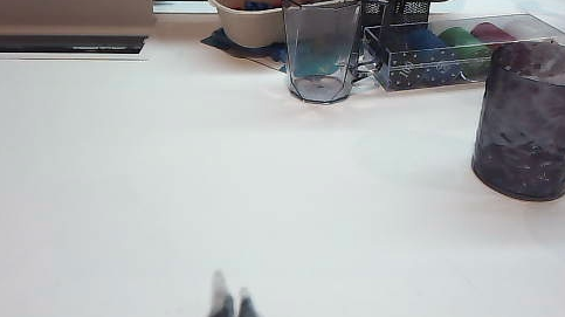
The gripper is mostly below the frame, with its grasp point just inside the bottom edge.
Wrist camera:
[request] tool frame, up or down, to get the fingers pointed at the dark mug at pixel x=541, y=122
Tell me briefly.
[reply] The gripper should go down.
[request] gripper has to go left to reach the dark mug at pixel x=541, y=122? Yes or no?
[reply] No.
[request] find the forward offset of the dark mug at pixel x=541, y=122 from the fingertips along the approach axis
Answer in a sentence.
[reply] The approach-axis offset between the TCP and the dark mug at pixel x=541, y=122 is 247 millimetres.
